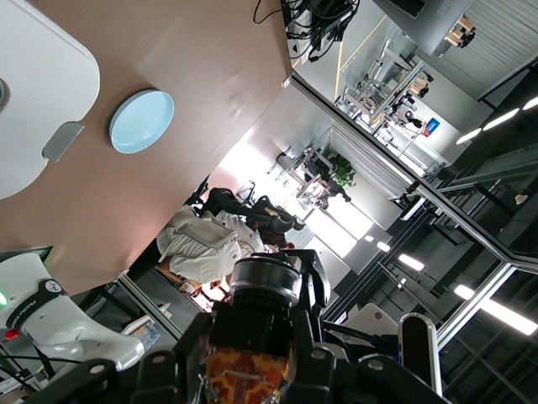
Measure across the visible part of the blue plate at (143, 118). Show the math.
Real size ≈ 18.7 cm
Edges: (114, 147), (167, 94)
Size in the image = √((167 - 114)² + (147 - 94)²) = 75 px
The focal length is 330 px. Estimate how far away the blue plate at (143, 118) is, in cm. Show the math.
Depth = focal length × real size / size in the image = 330 × 18.7 / 75 = 82.3 cm
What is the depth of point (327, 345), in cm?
22.9
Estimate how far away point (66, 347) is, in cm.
78.5
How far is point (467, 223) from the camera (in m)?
1.225
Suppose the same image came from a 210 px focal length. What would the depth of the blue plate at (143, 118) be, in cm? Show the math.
Depth = focal length × real size / size in the image = 210 × 18.7 / 75 = 52.4 cm
